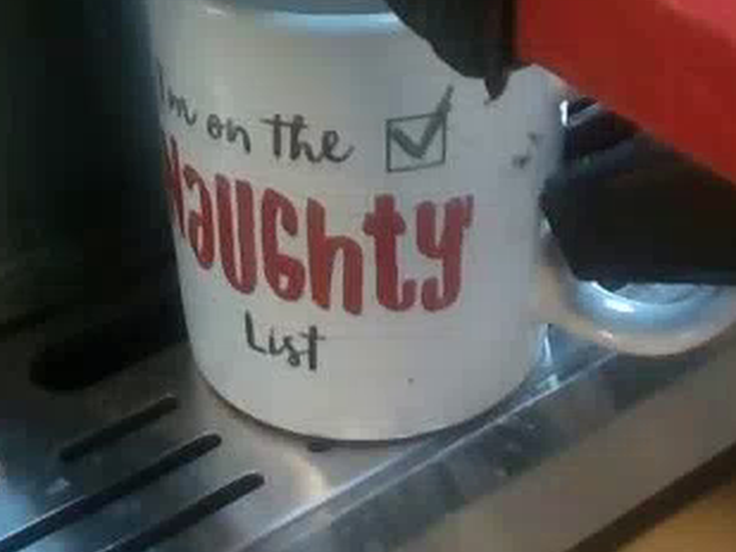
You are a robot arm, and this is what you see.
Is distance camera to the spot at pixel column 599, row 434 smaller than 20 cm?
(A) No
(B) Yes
A
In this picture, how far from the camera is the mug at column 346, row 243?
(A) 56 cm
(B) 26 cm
B
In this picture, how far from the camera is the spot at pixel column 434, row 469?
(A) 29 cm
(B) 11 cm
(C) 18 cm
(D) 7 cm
A
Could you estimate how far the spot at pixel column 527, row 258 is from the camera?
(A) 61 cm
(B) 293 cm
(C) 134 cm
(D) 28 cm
D
